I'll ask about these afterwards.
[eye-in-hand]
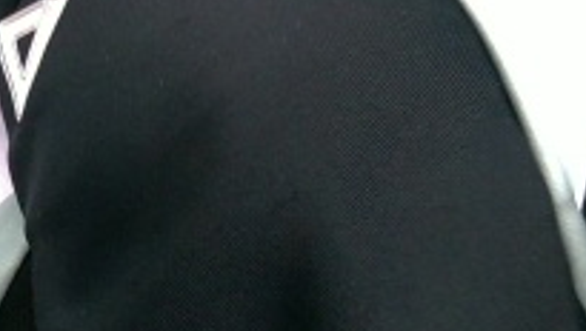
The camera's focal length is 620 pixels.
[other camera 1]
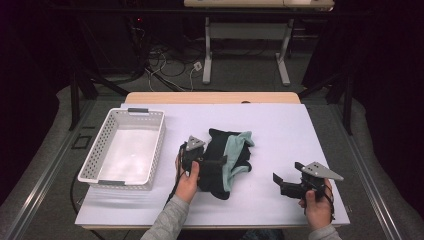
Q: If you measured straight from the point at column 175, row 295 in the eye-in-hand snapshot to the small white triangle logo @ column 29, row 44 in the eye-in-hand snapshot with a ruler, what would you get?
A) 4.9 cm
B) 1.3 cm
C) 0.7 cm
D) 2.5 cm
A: A
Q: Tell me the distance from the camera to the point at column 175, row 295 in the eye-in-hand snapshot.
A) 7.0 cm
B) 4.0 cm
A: A
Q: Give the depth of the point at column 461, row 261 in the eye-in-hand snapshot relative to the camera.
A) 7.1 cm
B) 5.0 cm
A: A
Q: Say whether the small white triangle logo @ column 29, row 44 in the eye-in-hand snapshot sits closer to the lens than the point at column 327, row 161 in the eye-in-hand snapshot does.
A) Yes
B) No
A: B
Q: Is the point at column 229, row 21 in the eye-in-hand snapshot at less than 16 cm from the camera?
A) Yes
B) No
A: A
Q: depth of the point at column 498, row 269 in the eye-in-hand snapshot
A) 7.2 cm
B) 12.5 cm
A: A
